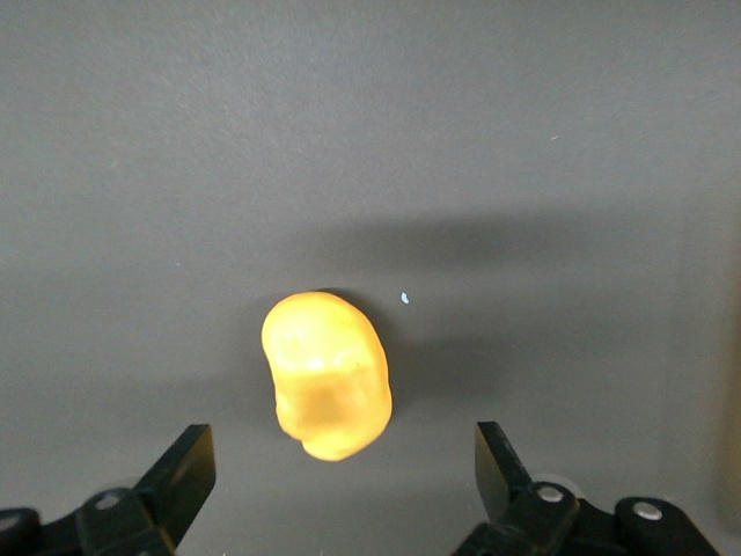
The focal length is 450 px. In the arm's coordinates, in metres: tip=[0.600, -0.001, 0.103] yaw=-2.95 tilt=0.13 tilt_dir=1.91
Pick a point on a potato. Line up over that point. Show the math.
Potato: pixel (327, 371)
Where the gripper would land: (350, 382)
Error right in the image ≈ -0.012 m
Error up in the image ≈ 0.006 m
Image right, in the arm's axes = (cos(yaw), sin(yaw)) = (cos(-2.95), sin(-2.95)) = (-0.982, -0.190)
Image up, in the arm's axes = (-sin(yaw), cos(yaw)) = (0.190, -0.982)
Move = error right · image right + error up · image up = -0.012 · (-0.982, -0.190) + 0.006 · (0.190, -0.982) = (0.013, -0.004) m
Target = tip + move = (0.600, -0.001) + (0.013, -0.004) = (0.613, -0.005) m
Length of the move = √(0.013² + (-0.004)²) = 0.014 m
Lined up before the move (within 0.02 m)? 0.014 < 0.02, so yes
